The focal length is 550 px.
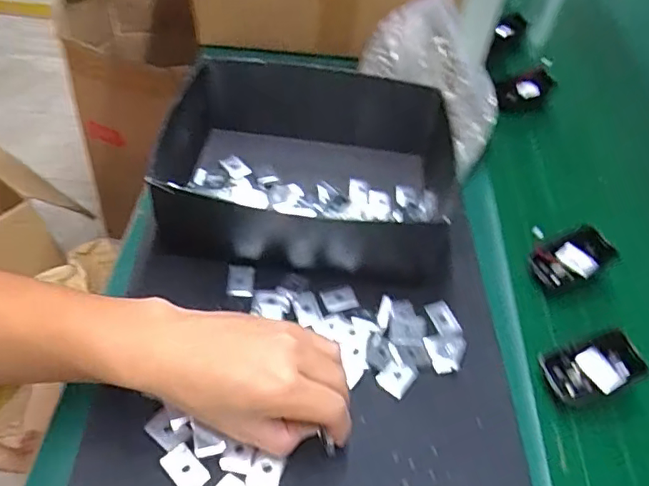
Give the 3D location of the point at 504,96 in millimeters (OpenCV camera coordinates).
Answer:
(227, -185, 693)

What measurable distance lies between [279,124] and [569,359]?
1.177 feet

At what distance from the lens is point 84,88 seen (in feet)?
3.794

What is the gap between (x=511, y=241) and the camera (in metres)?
0.550

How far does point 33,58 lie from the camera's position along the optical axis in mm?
2120

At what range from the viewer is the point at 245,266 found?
1.550 feet

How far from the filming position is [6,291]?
0.340 m

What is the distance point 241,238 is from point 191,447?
0.530 ft

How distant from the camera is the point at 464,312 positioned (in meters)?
0.451

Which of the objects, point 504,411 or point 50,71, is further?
point 50,71

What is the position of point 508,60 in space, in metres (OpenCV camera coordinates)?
(0.245, -0.243, 0.734)

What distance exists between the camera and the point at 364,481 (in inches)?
14.36

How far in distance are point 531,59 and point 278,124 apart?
0.339m

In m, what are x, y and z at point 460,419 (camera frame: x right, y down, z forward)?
(0.099, 0.128, 0.400)

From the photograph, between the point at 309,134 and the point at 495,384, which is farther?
the point at 309,134

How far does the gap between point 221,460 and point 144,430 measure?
0.186 ft

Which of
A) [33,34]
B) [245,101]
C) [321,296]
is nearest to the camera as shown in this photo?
[321,296]

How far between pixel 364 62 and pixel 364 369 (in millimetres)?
370

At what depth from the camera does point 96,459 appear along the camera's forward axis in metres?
0.360

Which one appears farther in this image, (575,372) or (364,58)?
(364,58)

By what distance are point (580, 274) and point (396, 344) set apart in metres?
0.200

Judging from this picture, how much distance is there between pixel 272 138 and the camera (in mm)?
595

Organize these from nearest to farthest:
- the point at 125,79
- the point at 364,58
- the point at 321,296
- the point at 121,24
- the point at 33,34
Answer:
the point at 321,296, the point at 364,58, the point at 125,79, the point at 121,24, the point at 33,34
